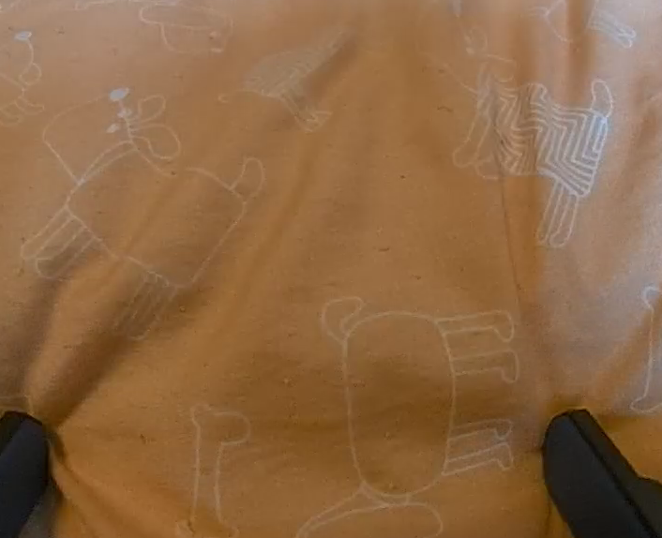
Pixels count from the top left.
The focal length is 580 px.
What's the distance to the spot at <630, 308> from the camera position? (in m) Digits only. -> 0.119
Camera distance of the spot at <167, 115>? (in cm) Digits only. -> 13.1
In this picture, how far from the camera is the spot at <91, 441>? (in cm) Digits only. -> 10.5
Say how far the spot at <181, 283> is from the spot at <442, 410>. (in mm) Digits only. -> 59
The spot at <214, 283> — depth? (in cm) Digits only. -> 11.7
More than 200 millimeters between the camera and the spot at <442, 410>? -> no
